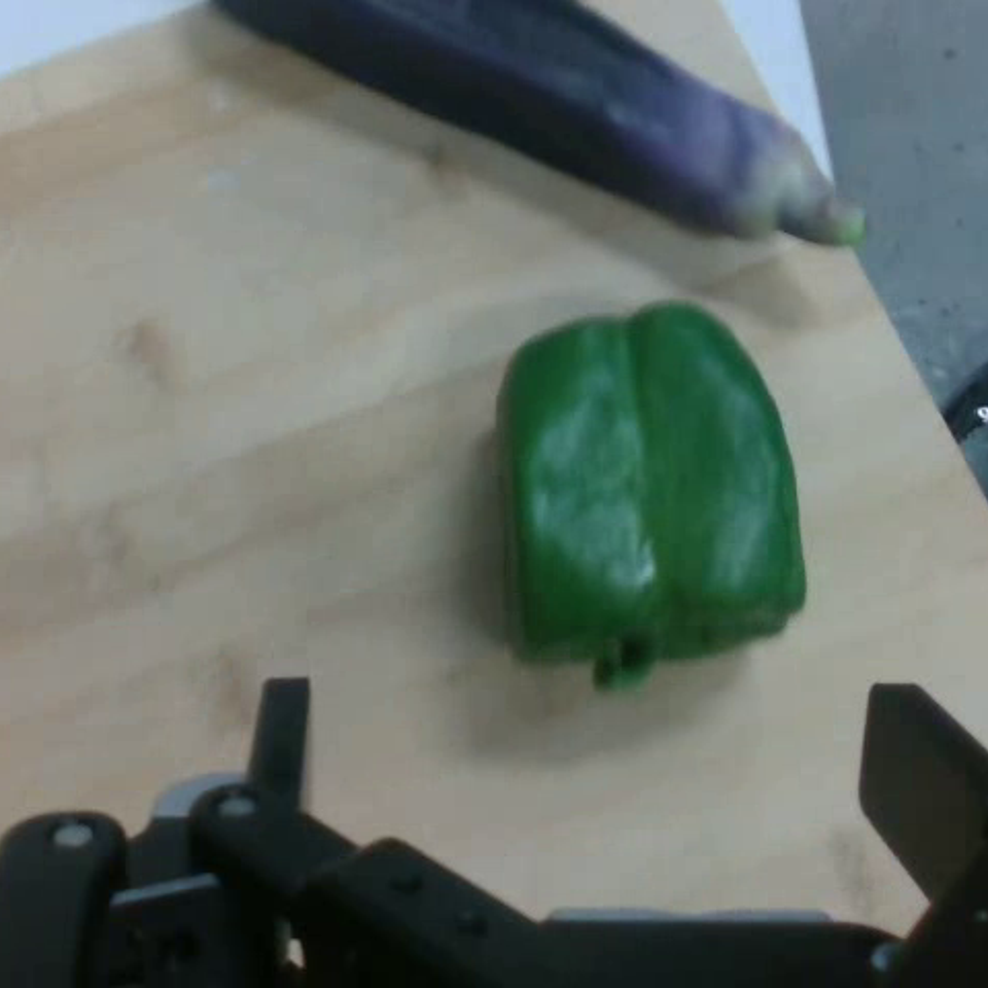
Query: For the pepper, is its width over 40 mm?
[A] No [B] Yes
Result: [B]
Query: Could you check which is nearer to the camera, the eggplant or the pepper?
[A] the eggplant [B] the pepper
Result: [B]
